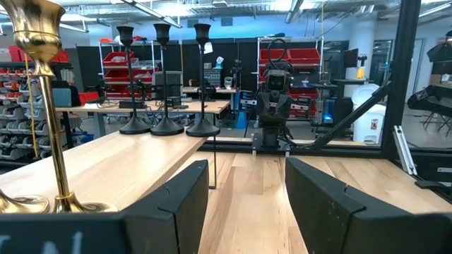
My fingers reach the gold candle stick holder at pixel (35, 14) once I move 12 cm left, 7 cm up and 5 cm forward.
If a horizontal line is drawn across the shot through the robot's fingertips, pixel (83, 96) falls above it.
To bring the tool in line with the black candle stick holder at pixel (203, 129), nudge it left.
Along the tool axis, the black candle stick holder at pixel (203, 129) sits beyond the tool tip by 31 cm.
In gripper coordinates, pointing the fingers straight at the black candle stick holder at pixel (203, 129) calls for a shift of 6 cm left and 9 cm down.
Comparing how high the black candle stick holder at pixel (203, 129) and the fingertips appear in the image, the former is higher.
